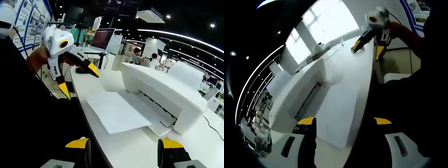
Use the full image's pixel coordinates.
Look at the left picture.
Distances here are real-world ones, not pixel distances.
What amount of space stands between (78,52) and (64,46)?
62mm

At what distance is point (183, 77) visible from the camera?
461 millimetres

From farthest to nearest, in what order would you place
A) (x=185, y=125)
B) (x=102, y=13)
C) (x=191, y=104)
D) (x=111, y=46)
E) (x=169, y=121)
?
1. (x=111, y=46)
2. (x=102, y=13)
3. (x=169, y=121)
4. (x=185, y=125)
5. (x=191, y=104)

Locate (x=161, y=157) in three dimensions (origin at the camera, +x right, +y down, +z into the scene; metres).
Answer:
(0.046, 0.070, 0.065)

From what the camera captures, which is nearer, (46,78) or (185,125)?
(185,125)

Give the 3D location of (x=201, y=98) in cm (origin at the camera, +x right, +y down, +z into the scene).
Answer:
(36.2, 4.9, 27.5)

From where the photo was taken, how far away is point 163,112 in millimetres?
356

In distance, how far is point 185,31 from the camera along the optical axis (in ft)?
9.248

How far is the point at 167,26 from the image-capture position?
329.1cm

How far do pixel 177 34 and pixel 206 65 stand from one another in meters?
2.773

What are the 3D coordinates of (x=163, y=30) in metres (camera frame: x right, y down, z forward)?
(2.312, -2.663, 3.752)

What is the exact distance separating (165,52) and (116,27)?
10.383 ft

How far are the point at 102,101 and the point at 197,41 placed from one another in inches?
187.84

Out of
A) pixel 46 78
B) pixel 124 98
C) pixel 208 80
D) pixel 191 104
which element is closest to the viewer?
pixel 191 104

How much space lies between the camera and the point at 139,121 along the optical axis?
257 millimetres

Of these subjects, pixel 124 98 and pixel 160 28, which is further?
pixel 160 28

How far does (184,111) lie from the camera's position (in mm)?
217

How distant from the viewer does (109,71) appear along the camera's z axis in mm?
842

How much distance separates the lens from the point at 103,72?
0.754 meters

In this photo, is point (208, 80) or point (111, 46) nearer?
point (111, 46)

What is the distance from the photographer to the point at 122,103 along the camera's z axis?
0.335 m

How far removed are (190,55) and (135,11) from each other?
18.686ft

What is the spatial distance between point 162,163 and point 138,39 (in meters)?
5.895
